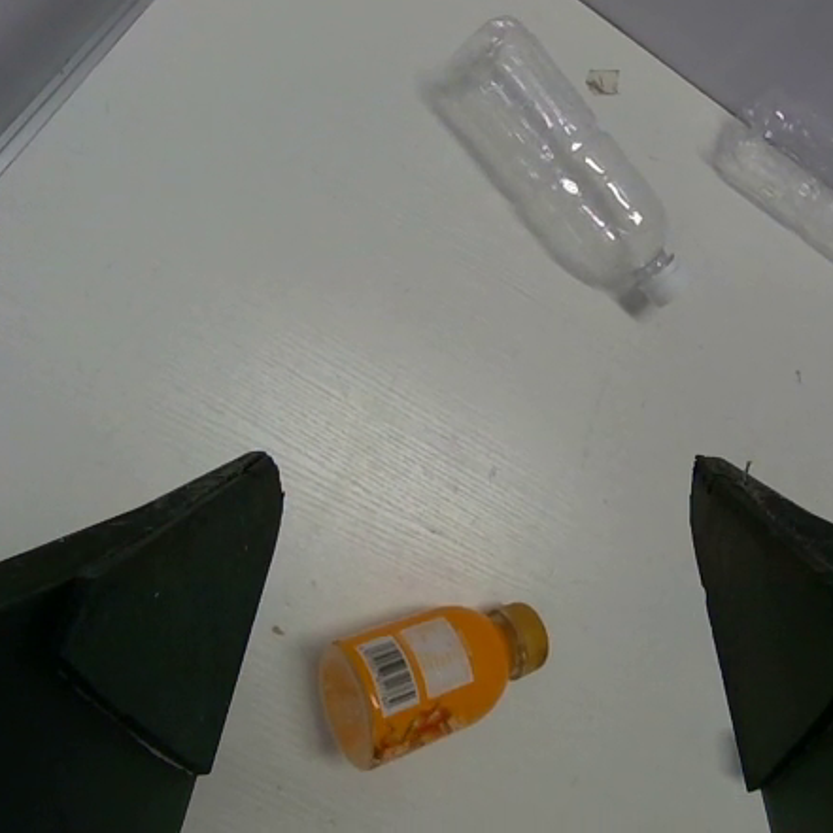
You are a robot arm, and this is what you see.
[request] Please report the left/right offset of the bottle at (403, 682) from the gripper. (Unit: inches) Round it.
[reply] It comes to 2 in left.
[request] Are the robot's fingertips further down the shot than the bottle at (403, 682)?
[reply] No.
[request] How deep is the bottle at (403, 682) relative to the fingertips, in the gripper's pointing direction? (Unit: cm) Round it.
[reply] The bottle at (403, 682) is 3 cm ahead.
